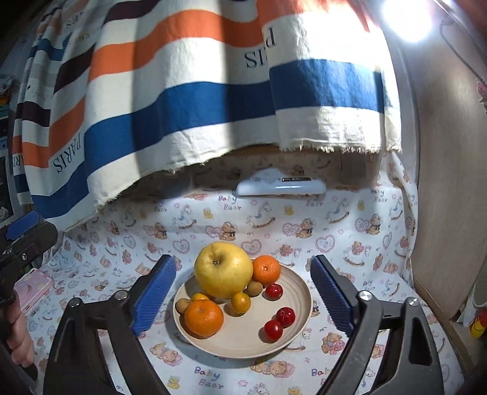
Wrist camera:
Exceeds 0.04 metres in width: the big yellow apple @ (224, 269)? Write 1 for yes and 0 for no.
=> 1
